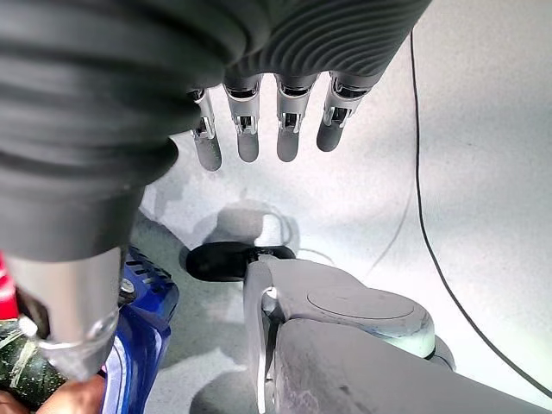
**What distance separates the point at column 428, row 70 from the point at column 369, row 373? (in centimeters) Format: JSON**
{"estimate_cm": 69.1}

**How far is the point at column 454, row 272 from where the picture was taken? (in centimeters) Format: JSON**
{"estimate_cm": 58.1}

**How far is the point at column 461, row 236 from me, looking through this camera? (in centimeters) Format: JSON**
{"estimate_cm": 57.8}

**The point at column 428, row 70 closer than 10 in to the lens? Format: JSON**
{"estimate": false}

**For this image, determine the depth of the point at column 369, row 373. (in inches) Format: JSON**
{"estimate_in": 3.7}

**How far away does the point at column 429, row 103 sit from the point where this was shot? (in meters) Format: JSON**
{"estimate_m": 0.579}

